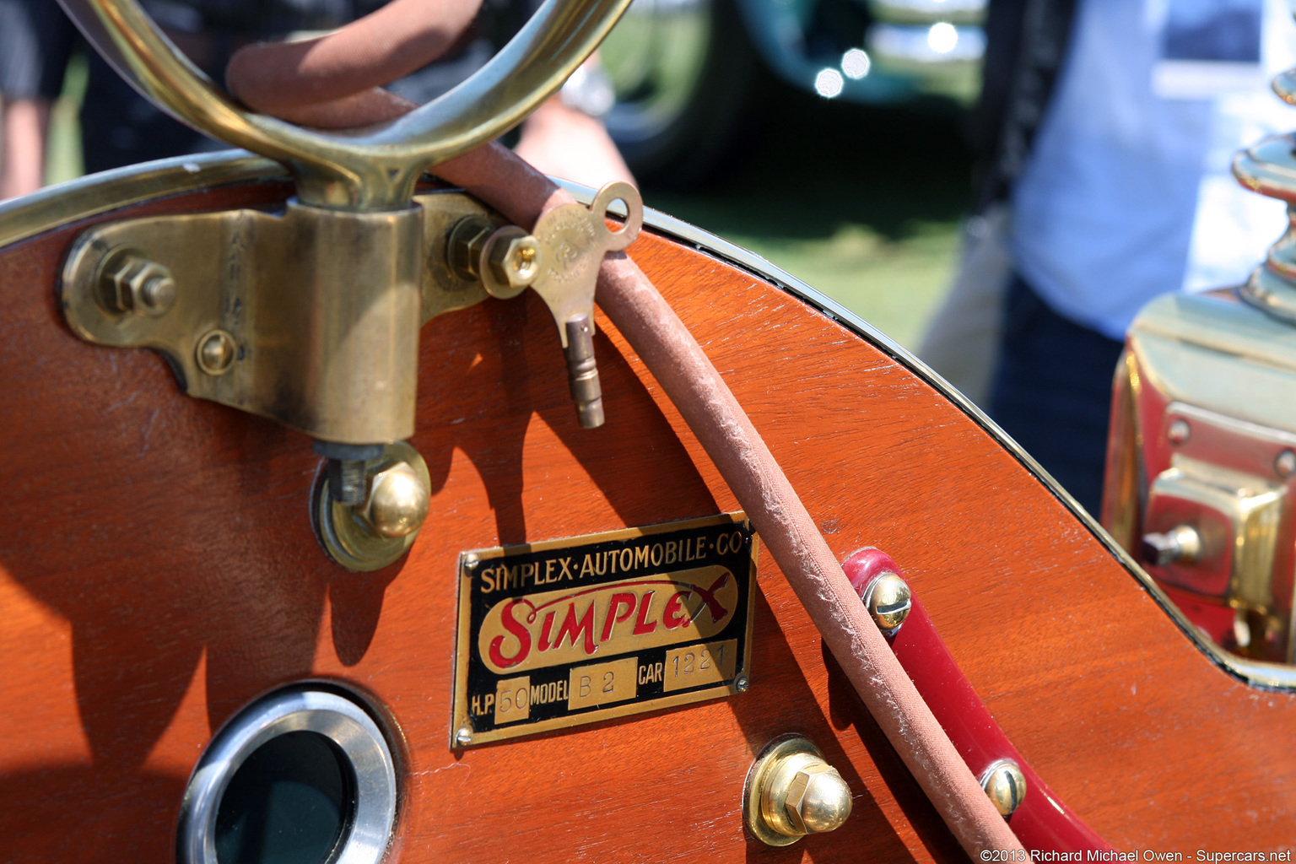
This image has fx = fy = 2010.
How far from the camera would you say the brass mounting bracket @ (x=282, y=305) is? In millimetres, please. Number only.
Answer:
544
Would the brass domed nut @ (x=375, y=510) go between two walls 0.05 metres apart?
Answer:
Yep.
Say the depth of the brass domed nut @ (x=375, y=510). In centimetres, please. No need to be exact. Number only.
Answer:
57
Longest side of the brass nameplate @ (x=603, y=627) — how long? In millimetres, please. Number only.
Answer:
97
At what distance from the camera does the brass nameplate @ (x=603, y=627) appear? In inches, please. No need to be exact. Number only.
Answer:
25
